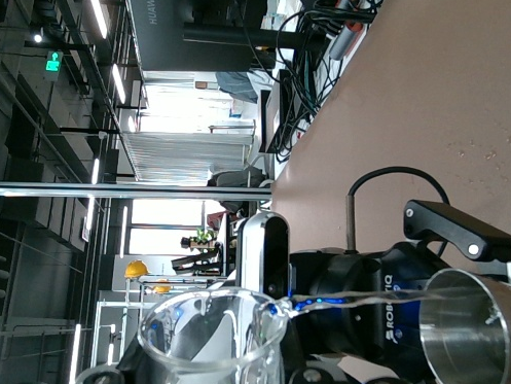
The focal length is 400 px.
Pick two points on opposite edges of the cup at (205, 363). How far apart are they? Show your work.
Physical span ≈ 4.2 cm
Edges: (153, 363), (282, 363)
Span in pixels = 282 - 153 = 129 px
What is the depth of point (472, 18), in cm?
40.6
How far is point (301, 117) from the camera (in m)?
1.046
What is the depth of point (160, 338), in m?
0.149
